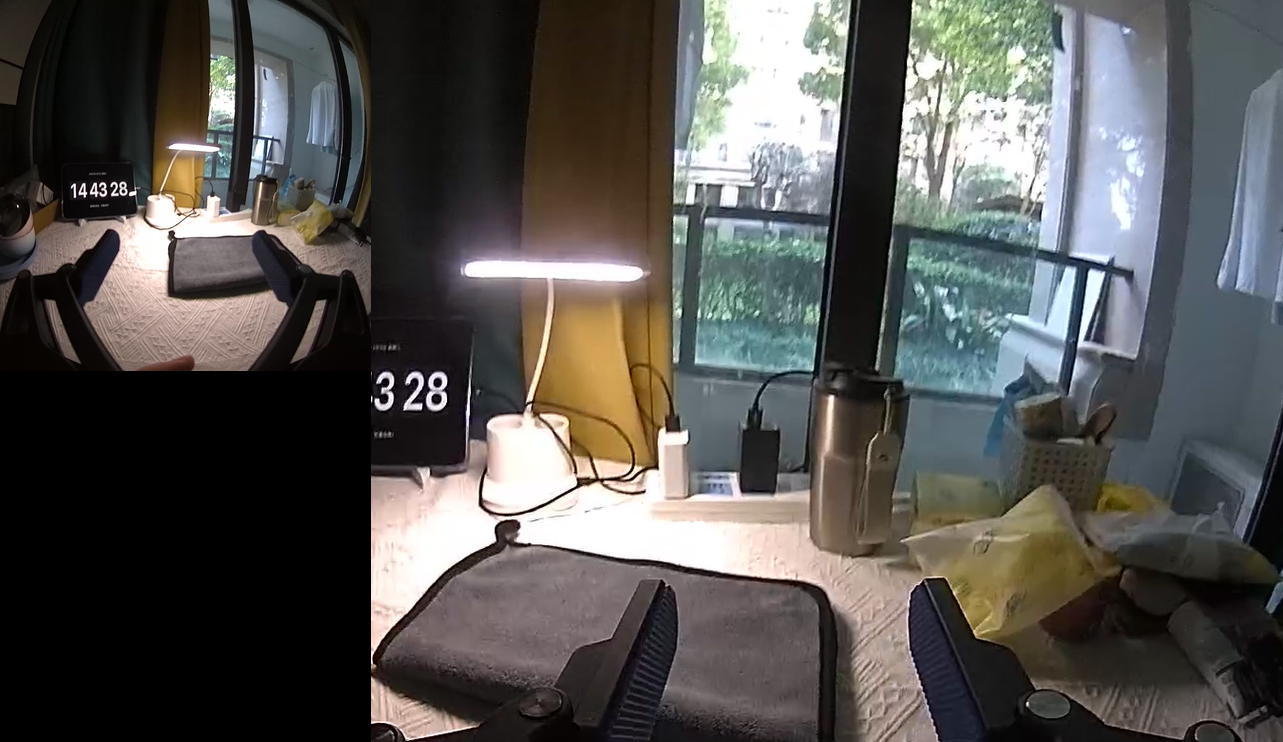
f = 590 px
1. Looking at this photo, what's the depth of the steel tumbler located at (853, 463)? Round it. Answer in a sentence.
The steel tumbler located at (853, 463) sits 50 cm from the camera.
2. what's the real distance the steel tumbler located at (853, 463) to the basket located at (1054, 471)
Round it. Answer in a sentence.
Taking depth into account, the steel tumbler located at (853, 463) and the basket located at (1054, 471) are 21 cm apart.
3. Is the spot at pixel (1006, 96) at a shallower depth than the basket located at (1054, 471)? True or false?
False
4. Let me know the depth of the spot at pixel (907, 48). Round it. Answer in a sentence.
Along the camera's viewing axis, the spot at pixel (907, 48) is 65 cm out.
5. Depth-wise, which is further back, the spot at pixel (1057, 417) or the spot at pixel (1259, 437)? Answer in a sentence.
Of the spot at pixel (1057, 417) and the spot at pixel (1259, 437), the one with the larger depth is the spot at pixel (1259, 437).
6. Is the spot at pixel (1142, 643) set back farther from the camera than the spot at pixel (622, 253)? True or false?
False
